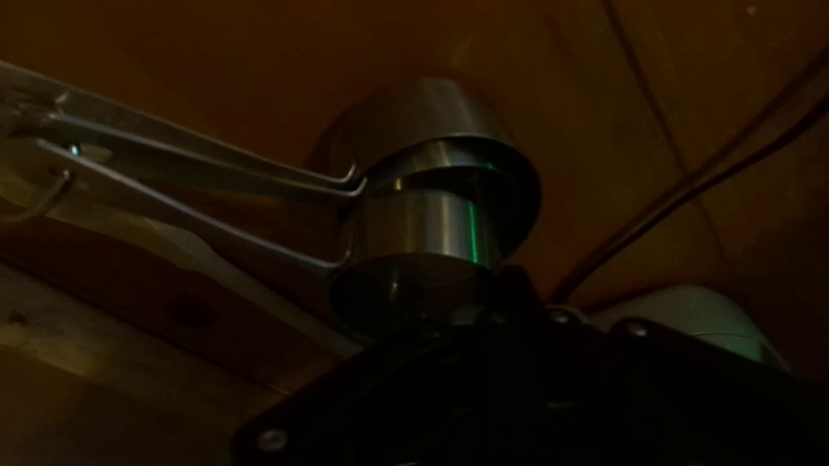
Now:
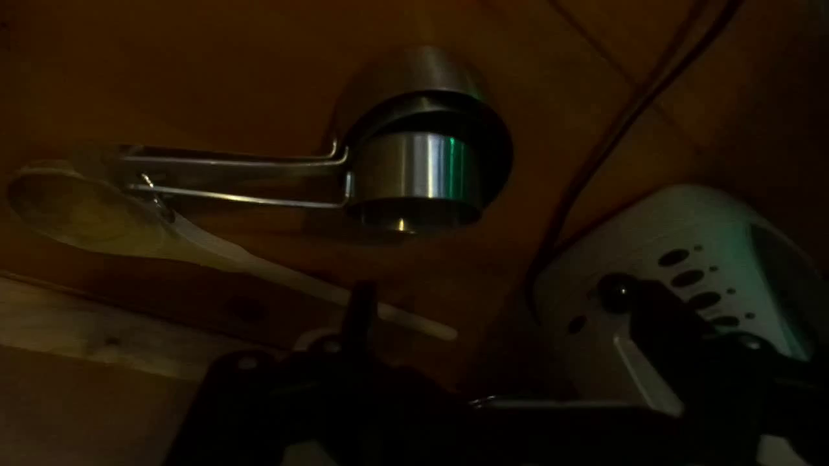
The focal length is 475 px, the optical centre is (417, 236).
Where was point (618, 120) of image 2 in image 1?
[656, 205]
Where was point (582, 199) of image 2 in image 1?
[593, 277]
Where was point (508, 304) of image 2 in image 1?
hidden
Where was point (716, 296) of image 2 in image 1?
hidden
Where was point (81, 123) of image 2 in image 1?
[53, 53]
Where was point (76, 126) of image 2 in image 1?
[45, 55]
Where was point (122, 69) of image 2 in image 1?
[123, 2]
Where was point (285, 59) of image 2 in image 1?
[321, 44]
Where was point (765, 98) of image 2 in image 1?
[805, 218]
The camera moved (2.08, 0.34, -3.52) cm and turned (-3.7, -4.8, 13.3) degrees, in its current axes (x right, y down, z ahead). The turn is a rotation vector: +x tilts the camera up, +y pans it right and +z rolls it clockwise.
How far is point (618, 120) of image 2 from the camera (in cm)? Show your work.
Match in image 1: (656, 205)
Lens distortion: small
Without the rotation = (656, 205) rotated by (3.7, 4.8, -13.3) degrees = (692, 110)
Disparity in x = 692 - 618 = 74 px
Pixels from centre = 692 - 417 = 275 px
Depth = (focal length × move right - pixels from centre × move ahead) / disparity = (475 × 2.08 - 275 × (-3.52)) / 74 = (988 - (-968)) / 74 = 1956 / 74 = 26.4 cm
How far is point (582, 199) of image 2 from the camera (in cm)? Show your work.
Match in image 1: (593, 277)
Lens distortion: small
Without the rotation = (593, 277) rotated by (3.7, 4.8, -13.3) degrees = (641, 200)
Disparity in x = 641 - 582 = 59 px
Pixels from centre = 641 - 417 = 224 px
Depth = (focal length × move right - pixels from centre × move ahead) / disparity = (475 × 2.08 - 224 × (-3.52)) / 59 = (988 - (-788.48)) / 59 = 1776.48 / 59 = 30.1 cm
